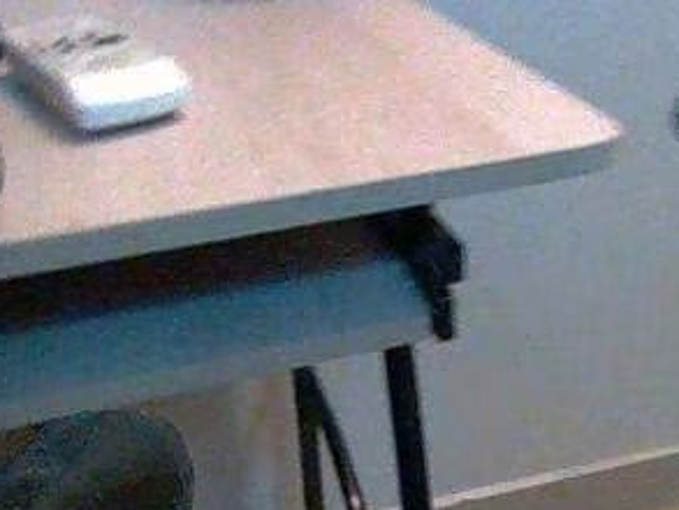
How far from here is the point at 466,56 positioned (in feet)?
1.454

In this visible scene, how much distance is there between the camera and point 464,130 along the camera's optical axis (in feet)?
1.179

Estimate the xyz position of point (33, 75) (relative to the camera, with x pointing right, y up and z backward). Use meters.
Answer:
(-0.121, 0.070, -0.396)

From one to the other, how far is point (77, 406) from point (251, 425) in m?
0.584

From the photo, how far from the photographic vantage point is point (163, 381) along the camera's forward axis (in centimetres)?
34.3

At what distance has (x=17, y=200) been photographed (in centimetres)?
31.8

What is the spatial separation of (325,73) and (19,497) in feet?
1.203

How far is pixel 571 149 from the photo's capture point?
1.122 feet

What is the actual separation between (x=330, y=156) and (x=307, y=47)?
13.8 cm

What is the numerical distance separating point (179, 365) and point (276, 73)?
0.149 metres

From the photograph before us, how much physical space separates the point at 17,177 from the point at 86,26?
0.124m

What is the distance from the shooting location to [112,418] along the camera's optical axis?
0.303 feet

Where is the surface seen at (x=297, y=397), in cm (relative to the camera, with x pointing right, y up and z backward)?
(-3.5, -12.2, -79.8)

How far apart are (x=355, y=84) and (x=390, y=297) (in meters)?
0.095

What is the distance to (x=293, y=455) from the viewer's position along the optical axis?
0.934 meters

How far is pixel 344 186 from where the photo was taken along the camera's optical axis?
1.055ft

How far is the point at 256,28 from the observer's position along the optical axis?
0.499 meters

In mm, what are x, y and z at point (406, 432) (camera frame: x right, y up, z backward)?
(40, -105, -551)
